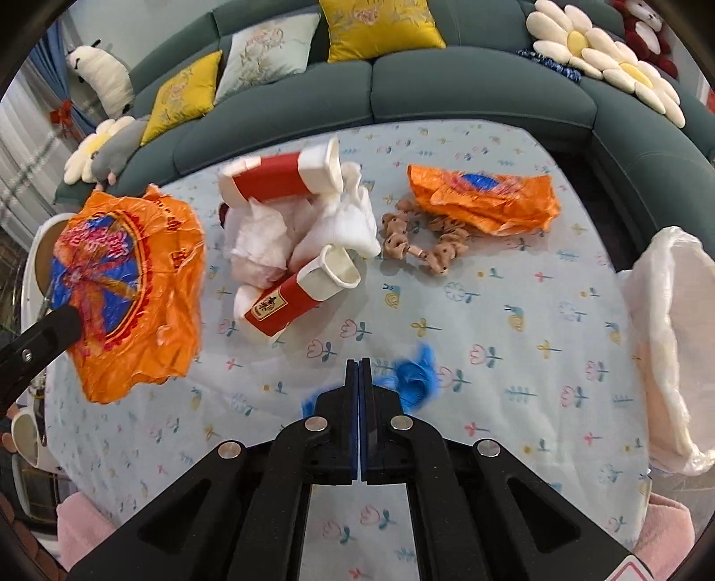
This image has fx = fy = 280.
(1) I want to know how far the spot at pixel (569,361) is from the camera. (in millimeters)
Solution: 158
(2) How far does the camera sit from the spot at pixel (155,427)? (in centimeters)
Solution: 19.8
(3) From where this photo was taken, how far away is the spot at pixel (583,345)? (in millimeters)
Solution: 160
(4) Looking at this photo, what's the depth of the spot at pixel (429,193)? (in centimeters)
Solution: 22.0
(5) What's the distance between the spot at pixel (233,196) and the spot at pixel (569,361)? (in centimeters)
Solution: 27.2
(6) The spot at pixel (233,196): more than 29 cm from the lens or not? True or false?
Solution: False
